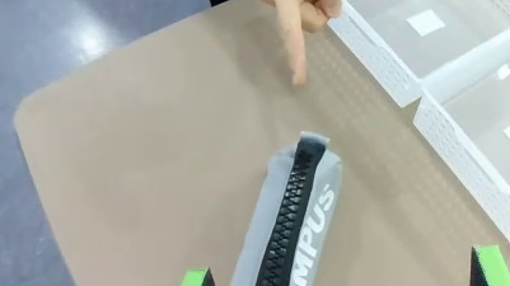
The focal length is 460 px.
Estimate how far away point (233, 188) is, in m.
0.490
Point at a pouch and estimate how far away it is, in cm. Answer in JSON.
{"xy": [288, 252], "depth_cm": 36.6}
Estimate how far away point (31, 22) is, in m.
1.659
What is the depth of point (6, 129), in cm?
142.4
